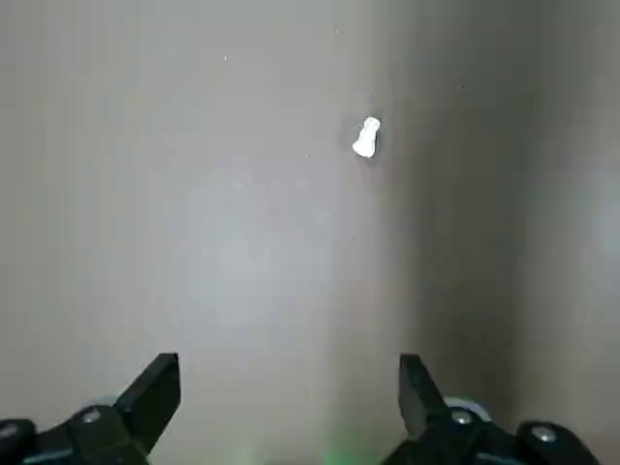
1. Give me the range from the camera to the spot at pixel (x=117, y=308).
approximately 613 mm
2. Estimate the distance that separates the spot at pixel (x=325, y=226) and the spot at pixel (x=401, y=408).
approximately 442 mm
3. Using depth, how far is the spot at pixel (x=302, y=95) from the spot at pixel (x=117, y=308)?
approximately 449 mm
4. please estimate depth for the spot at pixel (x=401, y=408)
approximately 134 mm
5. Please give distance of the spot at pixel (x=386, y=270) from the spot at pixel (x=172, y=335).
approximately 363 mm
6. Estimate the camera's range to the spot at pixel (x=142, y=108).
approximately 543 mm
